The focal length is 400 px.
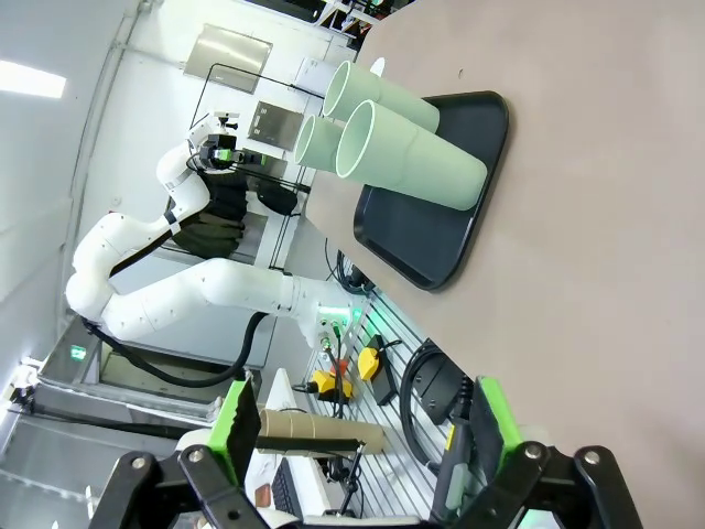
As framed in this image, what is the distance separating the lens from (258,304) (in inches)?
36.77

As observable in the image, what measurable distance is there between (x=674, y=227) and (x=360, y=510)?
781mm

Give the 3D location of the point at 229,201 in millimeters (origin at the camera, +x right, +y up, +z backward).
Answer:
(-1266, 784, -3919)

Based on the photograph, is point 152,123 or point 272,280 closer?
point 272,280

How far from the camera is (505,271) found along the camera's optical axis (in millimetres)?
388

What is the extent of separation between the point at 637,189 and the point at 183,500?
1.148ft

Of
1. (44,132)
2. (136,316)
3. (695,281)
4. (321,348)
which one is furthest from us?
(44,132)

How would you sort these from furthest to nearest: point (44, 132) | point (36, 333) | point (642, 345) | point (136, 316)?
point (36, 333) → point (44, 132) → point (136, 316) → point (642, 345)

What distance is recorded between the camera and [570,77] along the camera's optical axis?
1.106 ft

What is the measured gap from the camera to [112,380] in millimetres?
4660

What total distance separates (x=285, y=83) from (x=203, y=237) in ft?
6.195

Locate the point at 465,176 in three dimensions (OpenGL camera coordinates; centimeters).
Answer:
(12.4, 11.1, -42.1)

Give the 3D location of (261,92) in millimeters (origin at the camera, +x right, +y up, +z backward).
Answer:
(-989, 2004, -3925)

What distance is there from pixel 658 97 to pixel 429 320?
35.9 centimetres

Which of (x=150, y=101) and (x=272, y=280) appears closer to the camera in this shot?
(x=272, y=280)

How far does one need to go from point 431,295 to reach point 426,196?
5.07 inches

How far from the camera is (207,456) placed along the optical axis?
9.7 centimetres

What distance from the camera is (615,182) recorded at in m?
0.281

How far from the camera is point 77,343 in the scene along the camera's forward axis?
3.935 meters

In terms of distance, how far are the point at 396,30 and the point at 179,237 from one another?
3.682 metres

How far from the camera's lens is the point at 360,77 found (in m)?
0.487

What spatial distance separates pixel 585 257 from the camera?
0.300 meters

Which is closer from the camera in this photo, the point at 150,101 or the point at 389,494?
the point at 389,494
